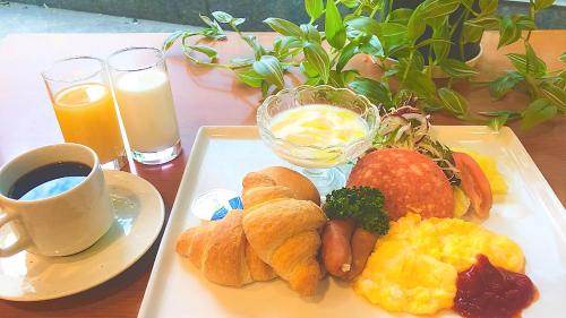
The photo places the glass of milk at x=145, y=103 at a depth of 63.4 cm.
The distance from the camera to the round ham slice at x=405, y=182 is 58.3 cm.
The estimated depth of the glass bowl at x=310, y=149 from the camera is 59.1 cm.
